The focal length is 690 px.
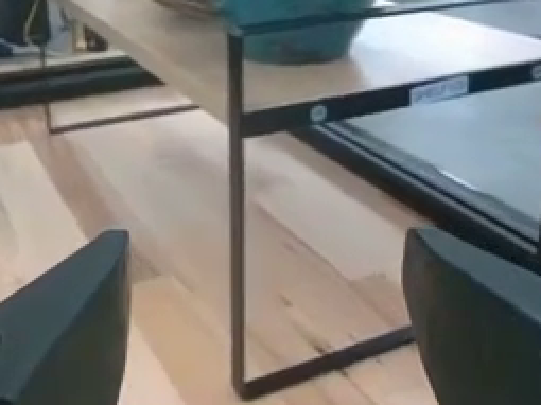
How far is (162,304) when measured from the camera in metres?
0.414

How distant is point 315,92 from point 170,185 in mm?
275

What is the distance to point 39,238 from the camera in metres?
0.476

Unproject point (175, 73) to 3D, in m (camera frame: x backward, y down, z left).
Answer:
(-0.336, -0.065, 0.048)

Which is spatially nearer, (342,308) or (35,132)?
(342,308)

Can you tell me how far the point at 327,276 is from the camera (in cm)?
44.5

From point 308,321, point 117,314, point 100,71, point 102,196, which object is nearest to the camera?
point 117,314

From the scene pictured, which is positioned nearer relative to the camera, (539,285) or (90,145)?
(539,285)

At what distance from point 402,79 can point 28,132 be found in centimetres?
44.4

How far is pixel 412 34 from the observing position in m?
0.395

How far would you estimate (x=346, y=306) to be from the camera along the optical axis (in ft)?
1.375

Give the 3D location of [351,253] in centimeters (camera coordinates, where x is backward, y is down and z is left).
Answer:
(-47.2, 3.3, -5.2)

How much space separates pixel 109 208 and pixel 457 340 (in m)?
0.450

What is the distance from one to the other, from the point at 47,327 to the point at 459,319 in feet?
0.167

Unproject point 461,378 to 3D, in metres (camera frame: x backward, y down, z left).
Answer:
(-0.092, 0.022, -0.024)

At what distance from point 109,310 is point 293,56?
26.0 centimetres

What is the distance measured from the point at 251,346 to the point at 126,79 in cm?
48.3

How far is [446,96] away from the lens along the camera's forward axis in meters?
0.335

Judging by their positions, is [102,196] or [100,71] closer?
[102,196]

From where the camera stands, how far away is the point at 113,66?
79.8 centimetres

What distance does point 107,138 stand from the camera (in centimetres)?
64.6

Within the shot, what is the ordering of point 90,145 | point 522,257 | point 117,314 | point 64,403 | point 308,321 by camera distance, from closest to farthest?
point 64,403 < point 117,314 < point 308,321 < point 522,257 < point 90,145

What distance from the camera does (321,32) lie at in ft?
1.057
